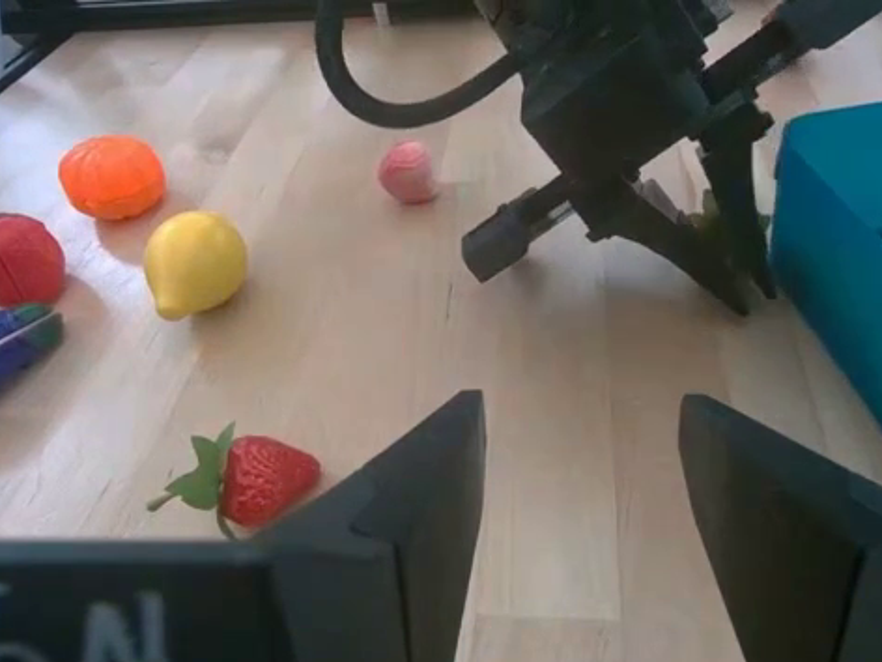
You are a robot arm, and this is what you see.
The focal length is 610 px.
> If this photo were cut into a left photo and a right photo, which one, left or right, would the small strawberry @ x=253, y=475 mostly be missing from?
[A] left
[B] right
B
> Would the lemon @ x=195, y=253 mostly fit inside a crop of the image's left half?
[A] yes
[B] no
A
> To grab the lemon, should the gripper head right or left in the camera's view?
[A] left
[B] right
A
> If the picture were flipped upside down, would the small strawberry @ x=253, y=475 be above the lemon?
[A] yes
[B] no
A
